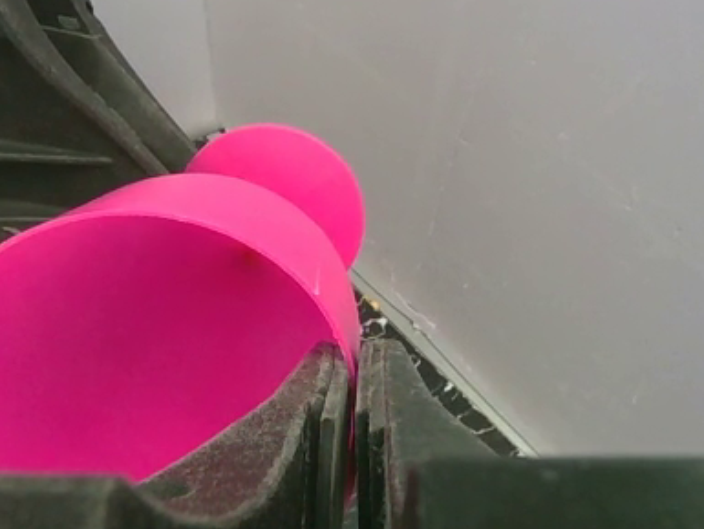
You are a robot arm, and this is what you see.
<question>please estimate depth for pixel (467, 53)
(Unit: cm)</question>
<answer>approx. 58.8 centimeters</answer>
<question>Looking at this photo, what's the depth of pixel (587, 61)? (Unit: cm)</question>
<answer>approx. 50.2 centimeters</answer>
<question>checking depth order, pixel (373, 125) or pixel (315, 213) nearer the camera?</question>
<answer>pixel (315, 213)</answer>
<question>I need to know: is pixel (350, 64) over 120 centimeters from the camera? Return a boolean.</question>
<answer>false</answer>
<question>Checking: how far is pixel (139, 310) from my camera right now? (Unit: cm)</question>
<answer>approx. 16.1 centimeters</answer>
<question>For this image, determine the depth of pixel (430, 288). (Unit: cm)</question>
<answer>approx. 76.1 centimeters</answer>
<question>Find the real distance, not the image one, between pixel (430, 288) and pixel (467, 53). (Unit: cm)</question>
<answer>approx. 26.4 centimeters</answer>
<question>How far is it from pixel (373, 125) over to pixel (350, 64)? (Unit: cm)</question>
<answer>approx. 6.3 centimeters</answer>
